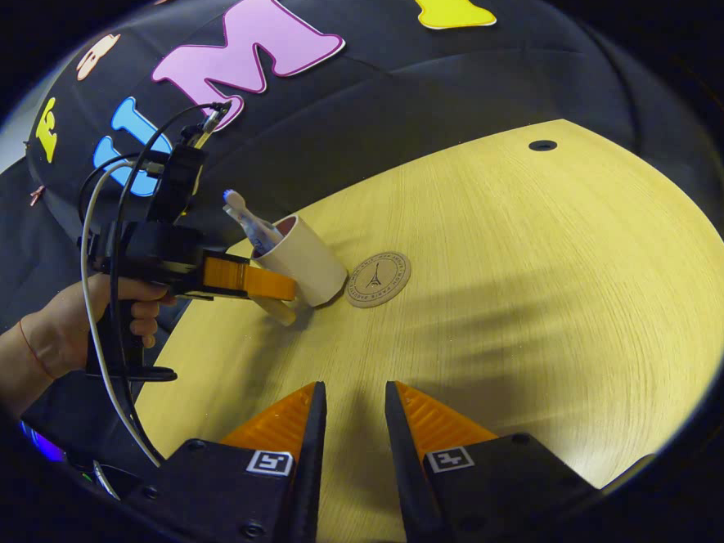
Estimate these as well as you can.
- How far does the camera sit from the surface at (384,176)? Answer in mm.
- The camera is 559mm from the surface at (384,176).
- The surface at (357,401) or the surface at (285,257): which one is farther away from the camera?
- The surface at (285,257) is further.
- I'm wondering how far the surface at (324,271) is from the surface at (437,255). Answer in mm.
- Approximately 135mm.
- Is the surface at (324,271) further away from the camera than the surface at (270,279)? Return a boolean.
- True
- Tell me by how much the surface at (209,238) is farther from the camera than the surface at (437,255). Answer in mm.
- The surface at (209,238) is 465mm farther back.
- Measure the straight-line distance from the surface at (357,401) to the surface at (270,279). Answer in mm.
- Approximately 164mm.
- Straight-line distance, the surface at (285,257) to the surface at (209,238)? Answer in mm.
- The distance is about 652mm.
